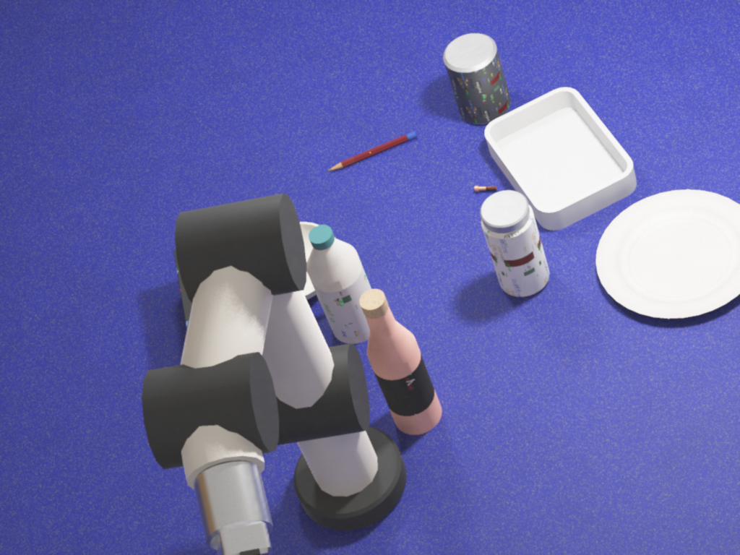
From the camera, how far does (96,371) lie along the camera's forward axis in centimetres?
246.8

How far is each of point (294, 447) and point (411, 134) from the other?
0.520m

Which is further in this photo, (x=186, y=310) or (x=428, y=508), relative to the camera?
(x=186, y=310)

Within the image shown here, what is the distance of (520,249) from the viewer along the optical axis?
229.3 centimetres

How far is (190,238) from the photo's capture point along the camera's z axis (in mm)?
1868

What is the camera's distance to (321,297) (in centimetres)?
232.8

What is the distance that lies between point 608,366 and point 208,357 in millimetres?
627

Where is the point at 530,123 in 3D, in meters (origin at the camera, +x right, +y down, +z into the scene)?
(0.219, -0.211, 2.549)

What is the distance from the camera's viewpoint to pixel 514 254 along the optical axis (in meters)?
2.296

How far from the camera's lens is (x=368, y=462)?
218.6 cm

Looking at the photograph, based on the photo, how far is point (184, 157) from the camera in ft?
8.814

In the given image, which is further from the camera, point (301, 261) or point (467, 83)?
point (467, 83)

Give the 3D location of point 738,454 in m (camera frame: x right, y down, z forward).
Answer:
(0.424, 0.203, 2.142)

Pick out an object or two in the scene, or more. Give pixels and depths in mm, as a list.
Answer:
- tray (561,158): 2497 mm
- can (477,78): 2507 mm

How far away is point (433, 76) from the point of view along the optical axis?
104.84 inches

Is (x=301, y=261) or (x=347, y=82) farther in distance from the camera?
(x=347, y=82)

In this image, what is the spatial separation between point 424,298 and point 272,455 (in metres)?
0.290

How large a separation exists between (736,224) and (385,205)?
18.86 inches
